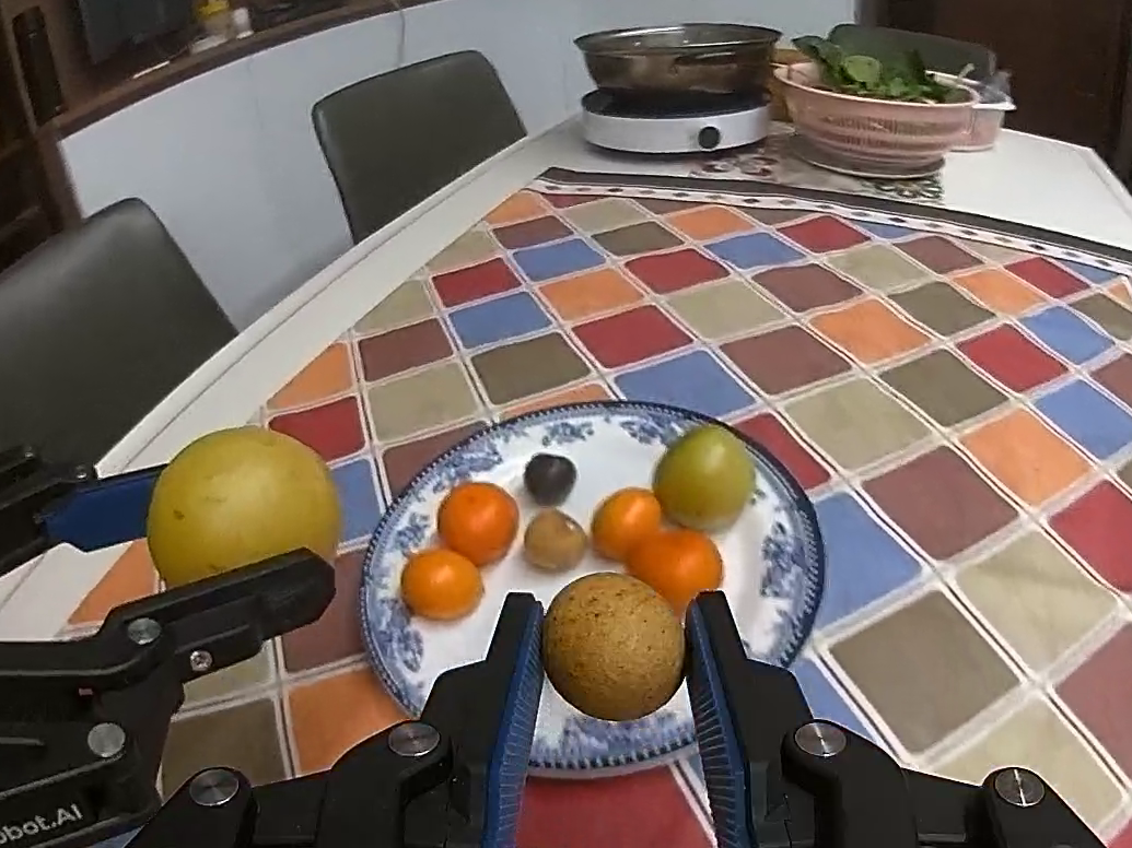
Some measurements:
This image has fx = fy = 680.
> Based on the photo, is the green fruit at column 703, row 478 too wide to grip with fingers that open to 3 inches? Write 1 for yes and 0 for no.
0
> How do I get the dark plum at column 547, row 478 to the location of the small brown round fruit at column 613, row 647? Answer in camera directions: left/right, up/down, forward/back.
Right 1 inch, then down 0 inches, then back 9 inches
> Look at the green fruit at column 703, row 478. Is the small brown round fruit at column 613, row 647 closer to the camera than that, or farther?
Closer
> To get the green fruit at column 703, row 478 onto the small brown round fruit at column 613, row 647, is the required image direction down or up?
Down
